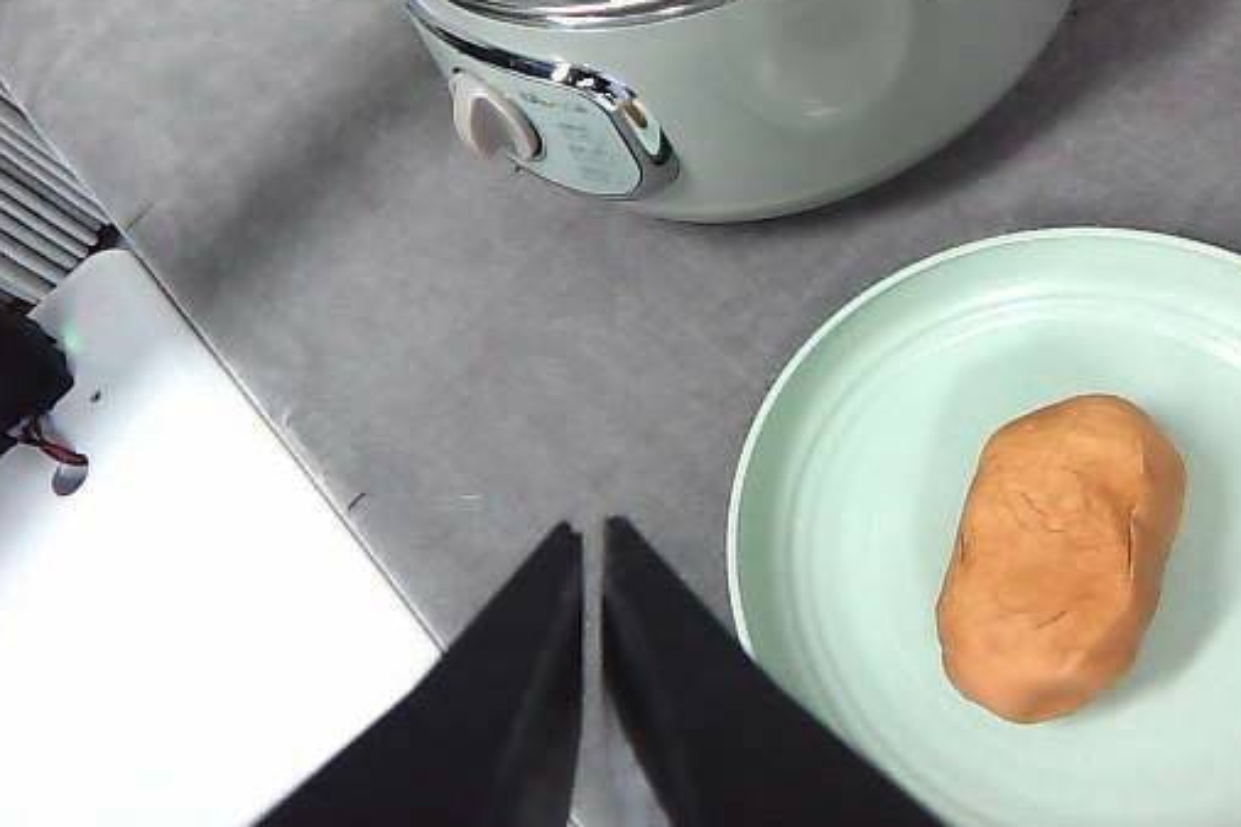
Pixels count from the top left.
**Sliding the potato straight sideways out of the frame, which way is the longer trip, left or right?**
left

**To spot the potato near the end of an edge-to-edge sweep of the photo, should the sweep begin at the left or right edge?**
left

